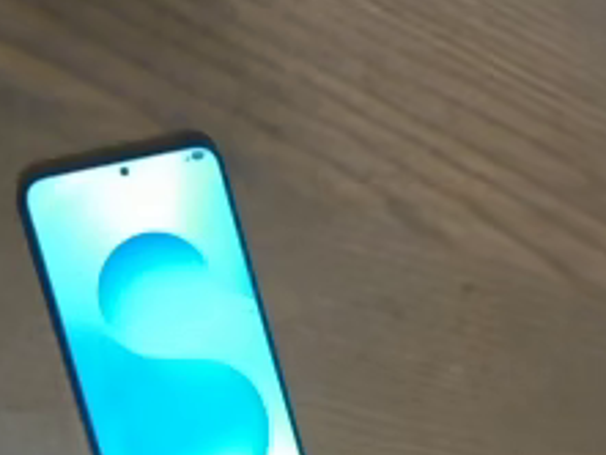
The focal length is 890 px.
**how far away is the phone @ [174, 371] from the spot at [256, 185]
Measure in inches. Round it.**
Close to 3 inches.

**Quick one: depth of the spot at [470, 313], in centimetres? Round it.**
It's about 39 centimetres away.

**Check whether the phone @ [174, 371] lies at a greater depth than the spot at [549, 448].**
No.

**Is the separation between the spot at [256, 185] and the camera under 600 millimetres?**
Yes.

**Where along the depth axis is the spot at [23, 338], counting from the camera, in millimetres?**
Maybe 302 millimetres.

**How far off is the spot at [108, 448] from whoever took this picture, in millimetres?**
300 millimetres from the camera.

